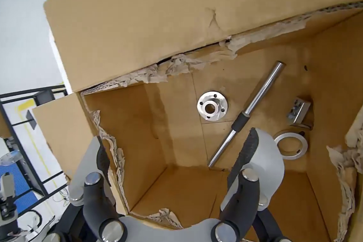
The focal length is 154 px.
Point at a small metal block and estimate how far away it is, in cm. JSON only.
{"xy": [299, 110], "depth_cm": 20.9}
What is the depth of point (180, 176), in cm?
34.0
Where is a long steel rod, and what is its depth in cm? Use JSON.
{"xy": [250, 110], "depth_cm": 25.0}
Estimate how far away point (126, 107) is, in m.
0.29
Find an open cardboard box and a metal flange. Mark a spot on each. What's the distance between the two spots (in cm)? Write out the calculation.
Open cardboard box: at (133, 22), depth ≈ 13.7 cm
Metal flange: at (212, 105), depth ≈ 28.5 cm
Offset in the image plane ≈ 12.0 cm
Depth offset = 28.5 - 13.7 = 14.8 cm
Total distance = √(offset in the image plane² + depth offset²) = √(12.0² + 14.8²) = 19.1 cm
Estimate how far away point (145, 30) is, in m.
0.14
